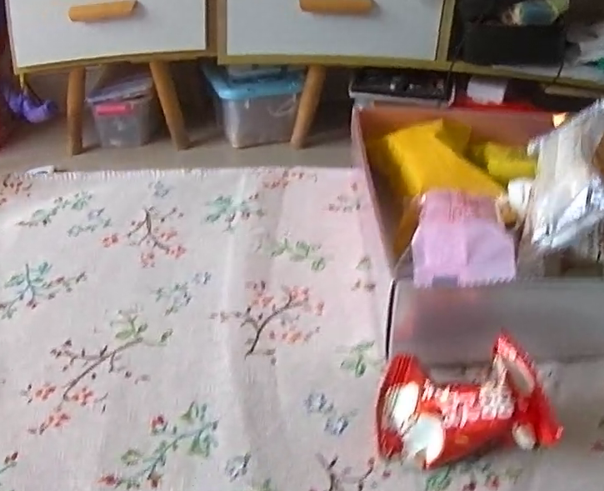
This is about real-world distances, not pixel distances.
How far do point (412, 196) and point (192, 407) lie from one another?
160 mm

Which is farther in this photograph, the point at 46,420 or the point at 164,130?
the point at 164,130

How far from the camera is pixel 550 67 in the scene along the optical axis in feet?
3.37

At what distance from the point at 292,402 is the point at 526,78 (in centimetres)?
96.2

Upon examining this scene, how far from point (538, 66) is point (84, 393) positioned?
39.34 inches

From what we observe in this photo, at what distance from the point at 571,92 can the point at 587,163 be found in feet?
2.98

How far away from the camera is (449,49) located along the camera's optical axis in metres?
1.03

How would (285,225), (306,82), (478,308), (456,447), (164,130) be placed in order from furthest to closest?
(164,130), (306,82), (285,225), (478,308), (456,447)

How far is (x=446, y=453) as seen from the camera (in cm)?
21.8

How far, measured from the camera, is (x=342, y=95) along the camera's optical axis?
118.2cm

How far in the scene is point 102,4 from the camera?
0.98m

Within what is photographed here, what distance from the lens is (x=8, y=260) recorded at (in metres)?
0.35

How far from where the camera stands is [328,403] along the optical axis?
0.25 metres

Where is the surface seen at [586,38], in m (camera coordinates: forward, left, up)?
(1.035, -0.507, 0.407)

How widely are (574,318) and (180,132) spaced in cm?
101.1

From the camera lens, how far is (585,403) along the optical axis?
0.24 meters

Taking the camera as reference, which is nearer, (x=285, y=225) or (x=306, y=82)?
(x=285, y=225)

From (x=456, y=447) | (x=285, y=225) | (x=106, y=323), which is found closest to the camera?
(x=456, y=447)

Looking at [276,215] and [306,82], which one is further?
[306,82]

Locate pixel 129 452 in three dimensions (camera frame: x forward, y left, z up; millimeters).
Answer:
(234, 72, -79)

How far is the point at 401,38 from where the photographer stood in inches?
40.25

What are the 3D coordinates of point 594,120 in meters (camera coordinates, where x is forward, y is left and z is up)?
(0.303, -0.152, 0.072)

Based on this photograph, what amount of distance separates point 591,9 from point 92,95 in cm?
95.9
